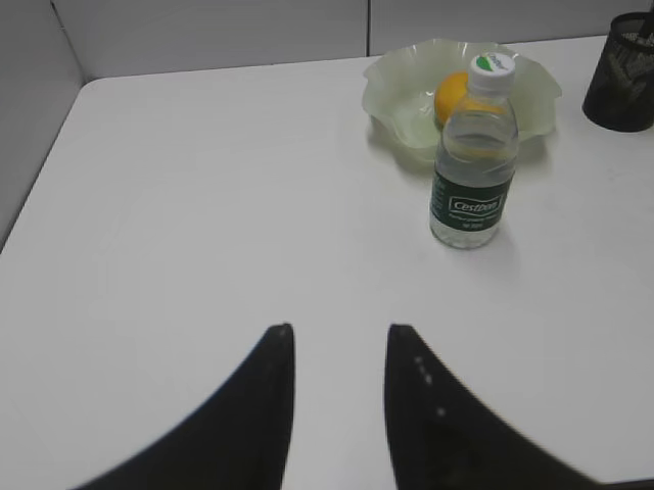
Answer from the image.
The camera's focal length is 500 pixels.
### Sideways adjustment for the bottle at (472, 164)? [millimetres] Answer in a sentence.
It's 108 mm right.

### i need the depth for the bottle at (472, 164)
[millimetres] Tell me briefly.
About 390 mm from the camera.

